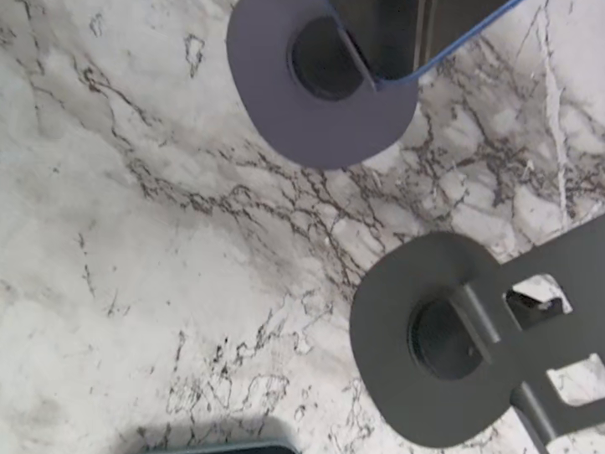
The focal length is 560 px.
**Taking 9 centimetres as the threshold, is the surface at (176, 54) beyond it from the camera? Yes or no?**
Yes

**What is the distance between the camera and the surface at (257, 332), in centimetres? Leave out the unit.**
21.6

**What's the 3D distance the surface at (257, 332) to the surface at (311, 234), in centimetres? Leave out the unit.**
4.3

